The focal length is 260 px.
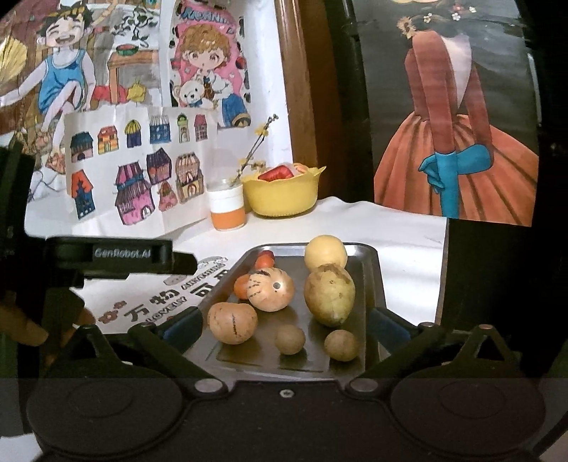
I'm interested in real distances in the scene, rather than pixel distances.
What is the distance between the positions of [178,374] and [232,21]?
808 mm

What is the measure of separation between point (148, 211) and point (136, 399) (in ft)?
1.586

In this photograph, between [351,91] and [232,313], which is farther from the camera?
[351,91]

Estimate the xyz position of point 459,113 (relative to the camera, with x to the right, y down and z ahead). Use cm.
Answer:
(53.7, -40.9, 61.9)

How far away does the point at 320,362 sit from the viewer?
21.1 centimetres

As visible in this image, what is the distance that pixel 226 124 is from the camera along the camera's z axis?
1.977 ft

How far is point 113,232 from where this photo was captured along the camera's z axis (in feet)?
1.330

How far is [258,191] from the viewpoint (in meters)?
0.577

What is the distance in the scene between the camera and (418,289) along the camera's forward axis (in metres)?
0.295

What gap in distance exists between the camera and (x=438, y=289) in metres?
0.285

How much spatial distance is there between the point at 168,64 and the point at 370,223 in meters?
0.557

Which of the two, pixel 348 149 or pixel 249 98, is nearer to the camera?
pixel 249 98

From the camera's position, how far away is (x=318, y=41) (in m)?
0.647

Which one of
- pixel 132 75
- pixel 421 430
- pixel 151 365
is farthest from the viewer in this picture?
pixel 132 75

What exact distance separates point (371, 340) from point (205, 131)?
1.801 ft

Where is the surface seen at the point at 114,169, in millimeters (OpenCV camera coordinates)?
(-305, -134, 386)

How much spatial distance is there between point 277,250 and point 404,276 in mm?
205

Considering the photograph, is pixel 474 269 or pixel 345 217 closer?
pixel 345 217

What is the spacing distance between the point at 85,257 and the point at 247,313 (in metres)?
0.150

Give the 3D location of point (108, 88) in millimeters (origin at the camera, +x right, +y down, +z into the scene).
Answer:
(-325, -285, 338)

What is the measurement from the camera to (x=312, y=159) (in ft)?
2.344

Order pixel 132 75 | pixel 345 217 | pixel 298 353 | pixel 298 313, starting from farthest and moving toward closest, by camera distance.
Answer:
pixel 345 217
pixel 132 75
pixel 298 313
pixel 298 353

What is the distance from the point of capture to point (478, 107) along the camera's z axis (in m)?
0.576
